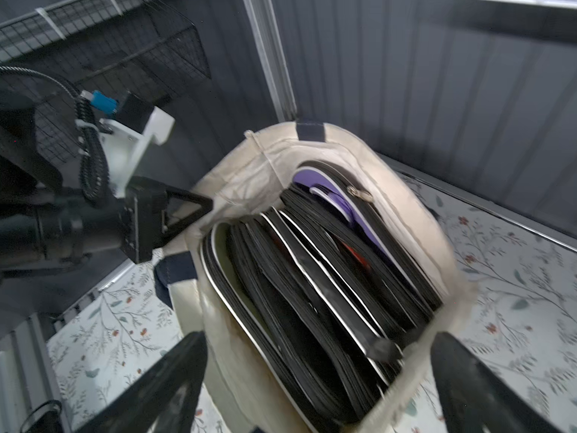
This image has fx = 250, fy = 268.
Left or right of the gripper: the close canvas bag at pixel x=243, y=184? Format: JSON
Answer:
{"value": "left"}
What is the projected distance from the fingertips to the close canvas bag at pixel x=243, y=184 along the approach direction (m)? Format: JSON
Answer:
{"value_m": 0.258}
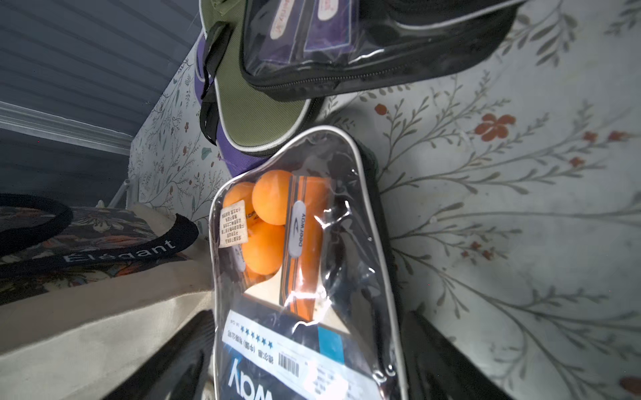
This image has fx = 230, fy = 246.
Left or right of the gripper: the close canvas bag at pixel x=85, y=324? Format: JSON
Answer:
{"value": "left"}
What is the projected distance from the fingertips to the close canvas bag at pixel x=85, y=324 along the approach direction (m)? Format: JSON
Answer:
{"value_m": 0.039}
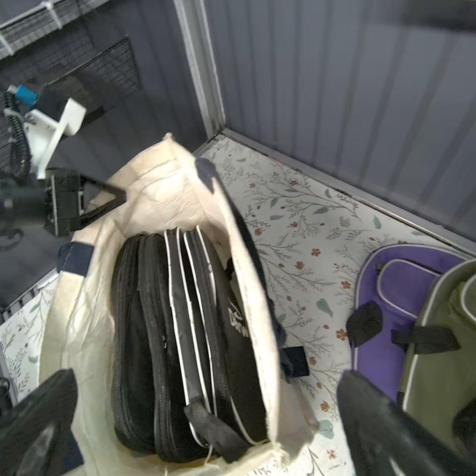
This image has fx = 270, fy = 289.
Left or right of the gripper: the close canvas bag at pixel x=170, y=182? Format: JSON
Answer:
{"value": "left"}
What is the projected distance from the fingertips to the close canvas bag at pixel x=170, y=182 along the approach direction (m)? Format: JSON
Answer:
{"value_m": 0.319}
